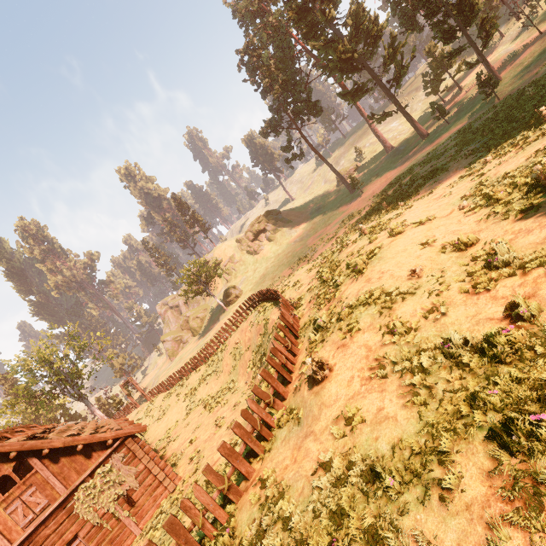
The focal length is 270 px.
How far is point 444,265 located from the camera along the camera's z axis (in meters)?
8.41

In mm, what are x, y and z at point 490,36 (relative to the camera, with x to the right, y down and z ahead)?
(23180, -25176, 29031)

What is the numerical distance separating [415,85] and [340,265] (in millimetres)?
74319

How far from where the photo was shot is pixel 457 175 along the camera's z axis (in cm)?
1681

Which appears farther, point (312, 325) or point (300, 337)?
point (300, 337)

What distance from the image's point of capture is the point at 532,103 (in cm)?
1758

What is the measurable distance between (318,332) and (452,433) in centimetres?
575

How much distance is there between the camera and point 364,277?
10414 millimetres

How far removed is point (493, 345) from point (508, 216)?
547 cm

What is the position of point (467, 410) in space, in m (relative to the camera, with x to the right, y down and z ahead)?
(3.28, 2.32, 4.60)

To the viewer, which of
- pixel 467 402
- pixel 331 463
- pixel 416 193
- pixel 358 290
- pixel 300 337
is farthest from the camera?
pixel 416 193

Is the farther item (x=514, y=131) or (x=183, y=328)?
(x=183, y=328)

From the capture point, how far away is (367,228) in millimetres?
16516

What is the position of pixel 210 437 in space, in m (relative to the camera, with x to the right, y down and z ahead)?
(-3.61, 9.45, 15.71)

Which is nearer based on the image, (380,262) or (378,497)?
(378,497)

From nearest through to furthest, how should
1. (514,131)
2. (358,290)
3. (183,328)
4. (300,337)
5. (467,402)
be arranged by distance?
(467,402), (358,290), (300,337), (514,131), (183,328)

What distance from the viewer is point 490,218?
9.27 metres

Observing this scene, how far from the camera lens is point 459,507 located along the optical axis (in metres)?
3.72

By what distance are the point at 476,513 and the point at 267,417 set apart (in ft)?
18.3

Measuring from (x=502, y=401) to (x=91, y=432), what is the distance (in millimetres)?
16170

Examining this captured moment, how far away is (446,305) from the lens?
273 inches

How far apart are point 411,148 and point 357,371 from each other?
148 feet

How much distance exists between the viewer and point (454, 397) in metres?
4.99
